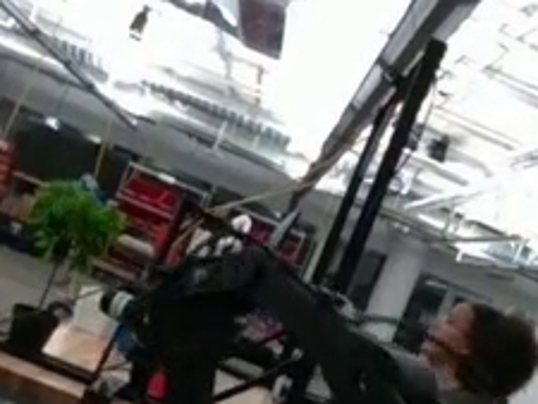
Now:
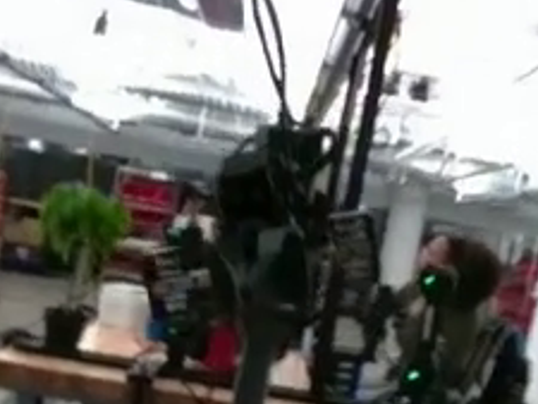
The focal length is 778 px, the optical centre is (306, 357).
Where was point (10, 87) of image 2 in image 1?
[37, 62]
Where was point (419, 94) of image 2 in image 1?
[437, 152]
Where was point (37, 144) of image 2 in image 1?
[53, 123]
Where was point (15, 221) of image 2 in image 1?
[15, 195]
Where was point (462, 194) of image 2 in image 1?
[462, 255]
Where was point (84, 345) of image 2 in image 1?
[49, 348]
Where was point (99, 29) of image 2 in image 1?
[136, 25]
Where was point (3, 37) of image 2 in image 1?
[40, 12]
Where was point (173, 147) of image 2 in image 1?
[186, 153]
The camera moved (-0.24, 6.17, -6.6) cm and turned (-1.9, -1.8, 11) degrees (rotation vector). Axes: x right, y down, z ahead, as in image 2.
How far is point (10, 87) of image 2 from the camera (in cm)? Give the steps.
Match in image 1: (37, 62)
Lens distortion: small
Corrected for the turn = (37, 62) rotated by (1.9, 1.8, -11) degrees = (7, 91)
Shift in y = 91 - 87 = 4 px, too small to triangulate
Estimated depth ≈ 573.2 cm
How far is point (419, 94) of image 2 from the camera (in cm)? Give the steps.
Match in image 1: (437, 152)
Lens distortion: small
Corrected for the turn = (437, 152) rotated by (1.9, 1.8, -11) degrees = (419, 99)
Shift in y = 99 - 94 = 5 px, too small to triangulate
Estimated depth ≈ 558.7 cm
